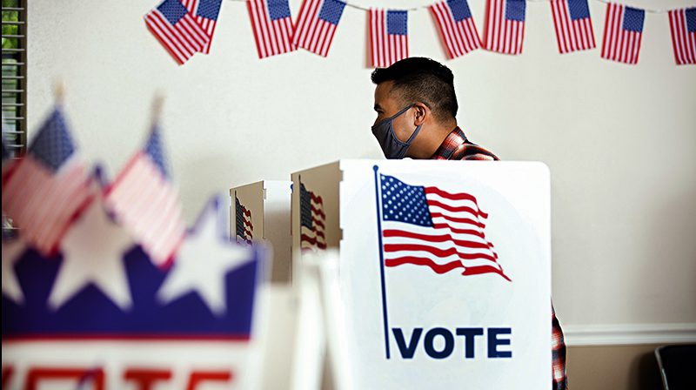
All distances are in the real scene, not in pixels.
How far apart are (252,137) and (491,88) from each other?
1047 mm

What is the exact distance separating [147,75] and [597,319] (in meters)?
2.11

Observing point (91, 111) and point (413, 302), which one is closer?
point (413, 302)

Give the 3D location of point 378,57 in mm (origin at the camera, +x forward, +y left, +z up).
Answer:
(6230, -117, 535)

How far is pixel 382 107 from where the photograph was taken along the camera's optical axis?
204 inches

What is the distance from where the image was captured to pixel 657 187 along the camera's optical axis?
6.76 metres

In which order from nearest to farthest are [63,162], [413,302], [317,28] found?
[63,162] < [413,302] < [317,28]

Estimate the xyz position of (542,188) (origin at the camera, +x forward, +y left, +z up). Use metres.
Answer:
(3.26, -0.40, 0.01)

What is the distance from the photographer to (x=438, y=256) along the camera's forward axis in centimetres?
311

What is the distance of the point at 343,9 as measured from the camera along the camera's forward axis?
6.23 metres

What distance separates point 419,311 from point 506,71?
3551 mm

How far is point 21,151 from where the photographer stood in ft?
19.4

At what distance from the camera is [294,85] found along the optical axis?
242 inches

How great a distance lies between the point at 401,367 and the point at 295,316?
1.01 meters

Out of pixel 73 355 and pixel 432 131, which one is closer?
pixel 73 355

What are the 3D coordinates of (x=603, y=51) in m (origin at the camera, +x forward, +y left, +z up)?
(6.66, -1.07, 0.60)

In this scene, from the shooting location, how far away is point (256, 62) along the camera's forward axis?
6078 millimetres

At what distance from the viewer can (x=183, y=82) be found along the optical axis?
234 inches

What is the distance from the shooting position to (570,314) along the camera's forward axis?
21.3ft

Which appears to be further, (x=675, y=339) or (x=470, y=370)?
(x=675, y=339)

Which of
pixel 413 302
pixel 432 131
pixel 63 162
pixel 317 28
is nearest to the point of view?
pixel 63 162

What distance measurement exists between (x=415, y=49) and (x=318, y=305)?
445 cm

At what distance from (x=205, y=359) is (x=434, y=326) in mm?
1315
